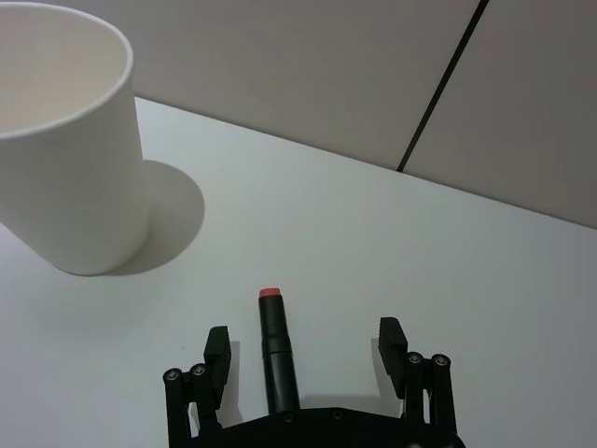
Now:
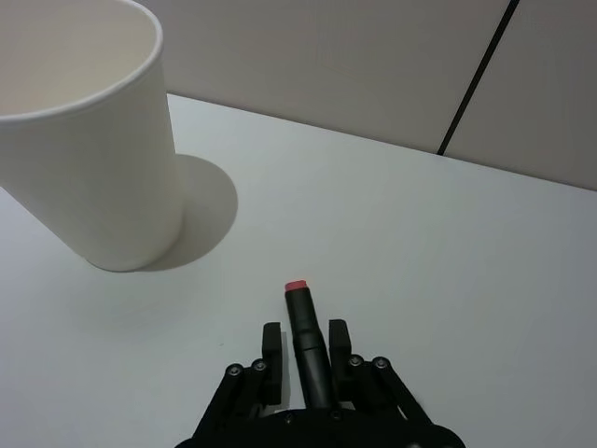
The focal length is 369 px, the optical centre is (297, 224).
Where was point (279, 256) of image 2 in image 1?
[242, 263]
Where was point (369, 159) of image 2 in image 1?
[333, 172]
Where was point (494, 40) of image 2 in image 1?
[447, 72]
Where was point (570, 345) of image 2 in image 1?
[502, 351]
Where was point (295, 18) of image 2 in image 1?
[265, 37]
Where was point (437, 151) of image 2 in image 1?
[397, 168]
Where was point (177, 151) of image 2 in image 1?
[144, 158]
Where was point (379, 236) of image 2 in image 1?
[338, 247]
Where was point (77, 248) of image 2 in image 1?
[43, 253]
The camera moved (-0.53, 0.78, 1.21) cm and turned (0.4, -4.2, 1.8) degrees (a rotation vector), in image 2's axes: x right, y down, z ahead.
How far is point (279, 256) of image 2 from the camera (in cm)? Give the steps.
Match in image 1: (242, 263)
Lens distortion: small
Corrected for the turn = (242, 263) rotated by (-0.4, 4.2, -1.8) degrees = (271, 267)
Parallax in y = 267 - 256 = 11 px
Pixels from centre = 267 - 224 = 43 px
Depth = (focal length × move down - pixels from centre × move ahead) / parallax = (369 × 0.78 - 43 × 1.21) / 11 = (287.82 - 52.03) / 11 = 235.79 / 11 = 21.4 cm
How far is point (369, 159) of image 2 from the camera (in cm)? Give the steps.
Match in image 1: (333, 172)
Lens distortion: small
Corrected for the turn = (333, 172) rotated by (-0.4, 4.2, -1.8) degrees = (359, 173)
Parallax in y = 173 - 159 = 14 px
Pixels from centre = 173 - 224 = -51 px
Depth = (focal length × move down - pixels from centre × move ahead) / parallax = (369 × 0.78 - (-51) × 1.21) / 14 = (287.82 - (-61.71)) / 14 = 349.53 / 14 = 25.0 cm
